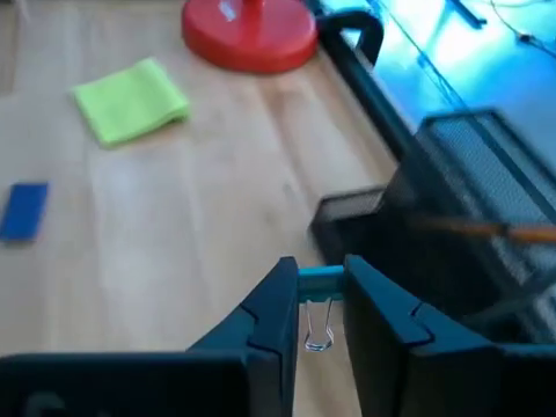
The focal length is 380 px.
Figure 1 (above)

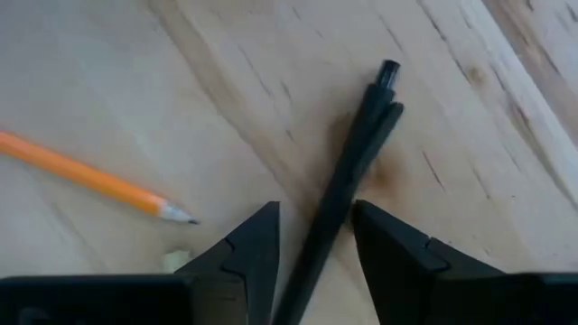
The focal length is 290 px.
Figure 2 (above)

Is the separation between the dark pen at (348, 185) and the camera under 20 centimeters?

yes

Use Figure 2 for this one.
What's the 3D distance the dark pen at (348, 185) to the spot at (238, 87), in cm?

It comes to 5.1 centimeters.

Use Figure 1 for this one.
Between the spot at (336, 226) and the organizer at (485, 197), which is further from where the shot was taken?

The spot at (336, 226), it's more distant.

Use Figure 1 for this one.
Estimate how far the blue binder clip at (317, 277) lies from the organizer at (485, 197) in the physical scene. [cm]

They're about 13.3 centimeters apart.

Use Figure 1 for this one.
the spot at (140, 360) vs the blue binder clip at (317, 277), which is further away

The blue binder clip at (317, 277) lies farther out.

